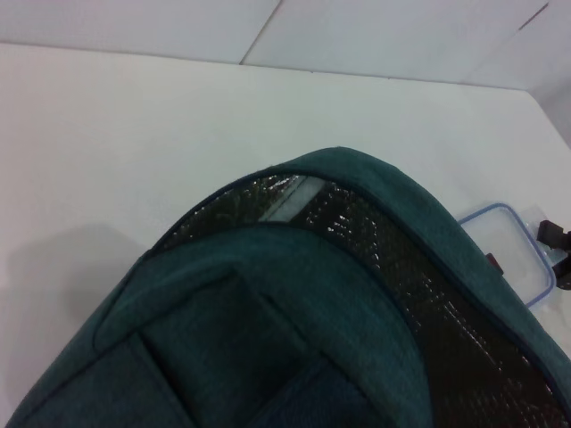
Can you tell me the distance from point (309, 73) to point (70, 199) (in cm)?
31.9

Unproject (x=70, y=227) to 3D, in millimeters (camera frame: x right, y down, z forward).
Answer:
(-133, 7, 348)

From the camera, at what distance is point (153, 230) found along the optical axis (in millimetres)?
380

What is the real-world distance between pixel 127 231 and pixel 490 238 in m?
0.419

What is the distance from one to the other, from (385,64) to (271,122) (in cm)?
20.3

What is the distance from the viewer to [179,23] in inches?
17.62

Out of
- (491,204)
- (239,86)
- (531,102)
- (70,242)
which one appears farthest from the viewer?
(531,102)

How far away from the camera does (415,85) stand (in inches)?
27.74

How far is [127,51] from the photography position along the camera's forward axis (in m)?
0.453

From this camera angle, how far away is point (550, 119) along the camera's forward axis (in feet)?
3.510

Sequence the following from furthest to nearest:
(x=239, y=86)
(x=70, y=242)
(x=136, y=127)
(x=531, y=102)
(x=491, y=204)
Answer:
(x=531, y=102) > (x=491, y=204) > (x=239, y=86) > (x=136, y=127) > (x=70, y=242)

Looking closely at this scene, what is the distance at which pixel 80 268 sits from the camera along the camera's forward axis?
0.337 meters

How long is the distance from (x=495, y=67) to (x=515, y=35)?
0.068 m

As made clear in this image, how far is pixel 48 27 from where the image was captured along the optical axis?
399 millimetres

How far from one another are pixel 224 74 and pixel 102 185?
18.8cm

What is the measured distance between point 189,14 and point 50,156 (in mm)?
165

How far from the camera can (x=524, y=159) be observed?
770 mm

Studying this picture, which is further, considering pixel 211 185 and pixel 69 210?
pixel 211 185

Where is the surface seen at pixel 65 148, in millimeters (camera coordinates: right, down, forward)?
(-147, -47, 376)

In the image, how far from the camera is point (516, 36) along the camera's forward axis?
0.697 m

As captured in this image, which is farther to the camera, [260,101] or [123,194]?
[260,101]

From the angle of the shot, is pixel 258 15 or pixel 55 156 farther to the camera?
pixel 258 15

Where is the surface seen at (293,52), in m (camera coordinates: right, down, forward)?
(0.013, -0.164, 0.545)
